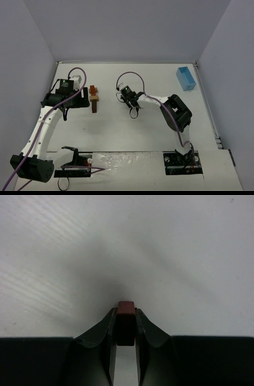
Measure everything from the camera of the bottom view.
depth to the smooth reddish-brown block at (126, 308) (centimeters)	13
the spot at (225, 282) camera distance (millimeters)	179
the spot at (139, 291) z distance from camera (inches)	6
